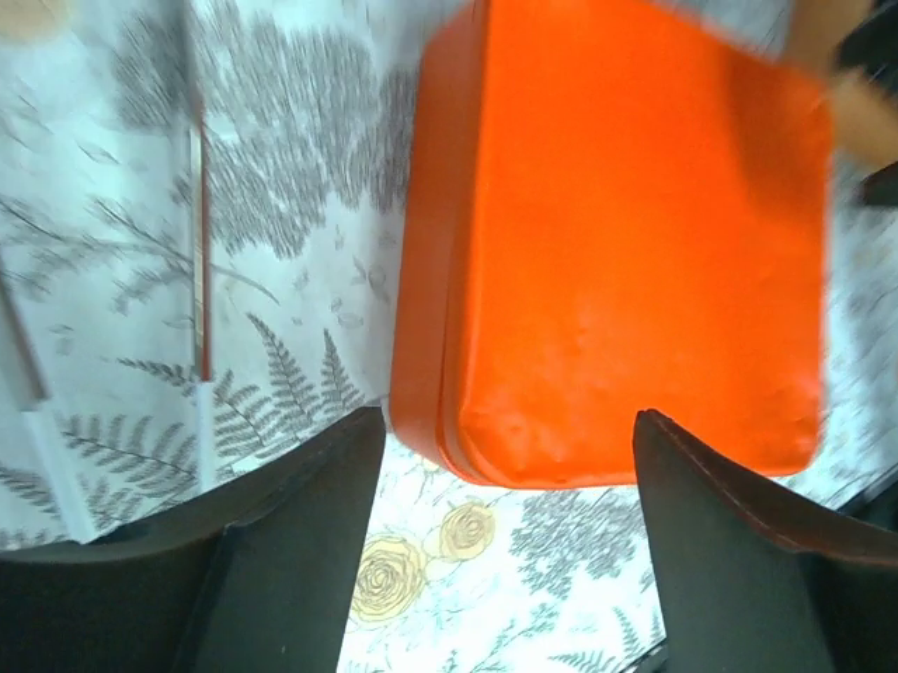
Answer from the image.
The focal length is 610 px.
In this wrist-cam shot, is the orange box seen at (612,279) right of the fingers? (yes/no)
Yes
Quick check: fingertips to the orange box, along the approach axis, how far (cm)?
8.0
